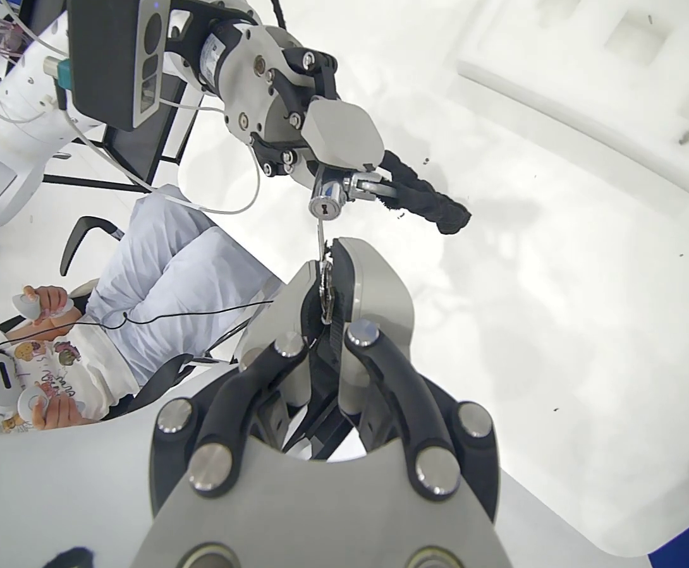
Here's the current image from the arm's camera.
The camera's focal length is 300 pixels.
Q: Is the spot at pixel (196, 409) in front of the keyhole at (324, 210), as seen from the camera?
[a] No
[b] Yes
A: [b]
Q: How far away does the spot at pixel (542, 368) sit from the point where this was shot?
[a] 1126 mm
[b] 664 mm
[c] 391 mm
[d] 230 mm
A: [c]
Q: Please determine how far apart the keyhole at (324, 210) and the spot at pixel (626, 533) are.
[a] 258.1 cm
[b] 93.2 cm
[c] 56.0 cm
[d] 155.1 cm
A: [c]
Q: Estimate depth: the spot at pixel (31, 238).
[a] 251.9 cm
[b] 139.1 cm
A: [a]
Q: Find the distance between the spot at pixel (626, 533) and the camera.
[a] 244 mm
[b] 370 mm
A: [b]
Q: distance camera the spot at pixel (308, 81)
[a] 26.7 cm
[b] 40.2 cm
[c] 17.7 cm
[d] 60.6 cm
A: [c]
